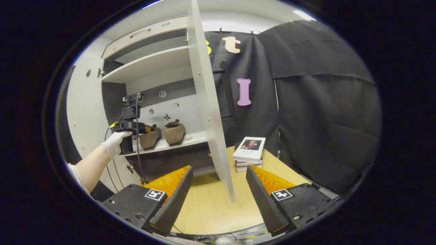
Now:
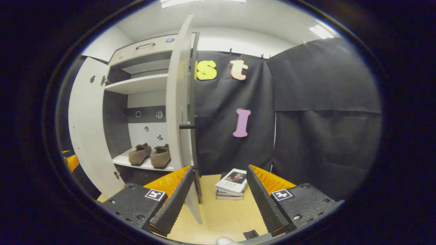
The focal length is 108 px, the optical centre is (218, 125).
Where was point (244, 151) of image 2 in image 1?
[251, 119]
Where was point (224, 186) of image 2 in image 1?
[242, 155]
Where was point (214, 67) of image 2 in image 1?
[207, 45]
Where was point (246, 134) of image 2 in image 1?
[249, 102]
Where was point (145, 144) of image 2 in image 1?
[154, 125]
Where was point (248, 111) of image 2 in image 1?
[248, 80]
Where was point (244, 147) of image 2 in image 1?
[250, 115]
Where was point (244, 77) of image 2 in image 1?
[238, 50]
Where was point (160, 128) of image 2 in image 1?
[166, 107]
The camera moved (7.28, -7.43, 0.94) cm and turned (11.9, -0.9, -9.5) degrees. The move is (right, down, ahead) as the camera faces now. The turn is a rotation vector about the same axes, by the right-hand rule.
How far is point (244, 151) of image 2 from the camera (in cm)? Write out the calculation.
Same point in image 1: (251, 119)
Lens distortion: too large to triangulate
Estimated depth ~ 100.4 cm
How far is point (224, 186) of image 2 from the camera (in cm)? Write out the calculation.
Same point in image 1: (242, 155)
Lens distortion: too large to triangulate
Estimated depth ~ 56.8 cm
